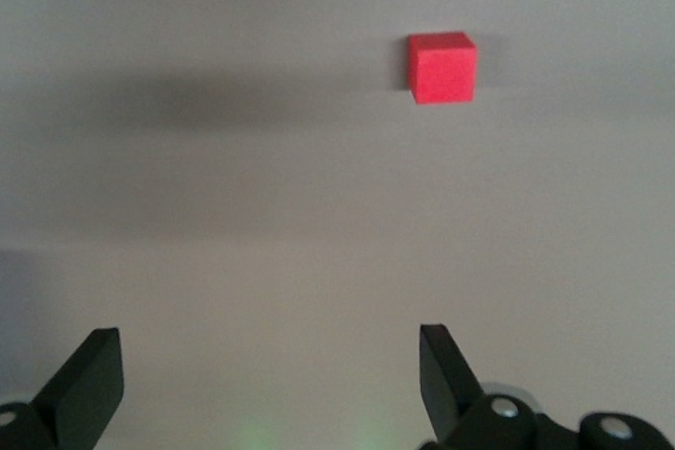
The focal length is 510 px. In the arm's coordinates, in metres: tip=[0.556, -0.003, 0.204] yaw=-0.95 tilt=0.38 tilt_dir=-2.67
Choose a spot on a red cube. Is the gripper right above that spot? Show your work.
Red cube: at (442, 57)
Where the gripper would land: (302, 93)
Error right in the picture ≈ 0.084 m
Error up in the picture ≈ 0.037 m
Picture right, in the arm's axes = (cos(yaw), sin(yaw)) = (cos(-0.95), sin(-0.95)) = (0.582, -0.813)
Picture up, in the arm's axes = (-sin(yaw), cos(yaw)) = (0.813, 0.582)
Move = error right · picture right + error up · picture up = 0.084 · (0.582, -0.813) + 0.037 · (0.813, 0.582) = (0.079, -0.047) m
Goal = tip + move = (0.556, -0.003) + (0.079, -0.047) = (0.635, -0.050) m
Length of the move = √(0.079² + (-0.047)²) = 0.092 m
Lined up (within 0.02 m)? 0.092 ≥ 0.02, so no
